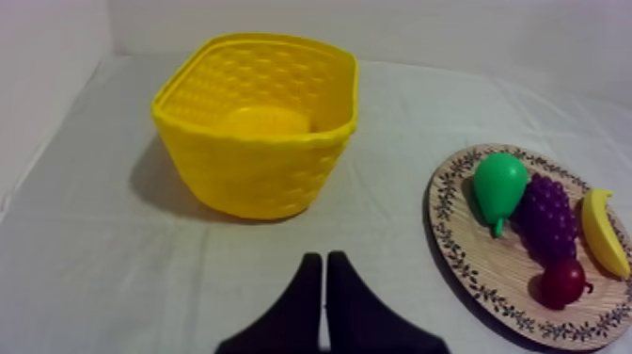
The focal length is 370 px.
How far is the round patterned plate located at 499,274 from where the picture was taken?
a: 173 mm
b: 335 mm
b
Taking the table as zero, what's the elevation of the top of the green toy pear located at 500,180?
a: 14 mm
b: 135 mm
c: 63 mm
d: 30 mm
c
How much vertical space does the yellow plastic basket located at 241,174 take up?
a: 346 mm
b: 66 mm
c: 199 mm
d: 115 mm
d
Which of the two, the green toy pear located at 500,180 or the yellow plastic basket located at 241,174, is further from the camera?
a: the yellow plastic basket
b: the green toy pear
b
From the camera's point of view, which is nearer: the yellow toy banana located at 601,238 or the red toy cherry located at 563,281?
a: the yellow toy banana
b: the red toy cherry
b
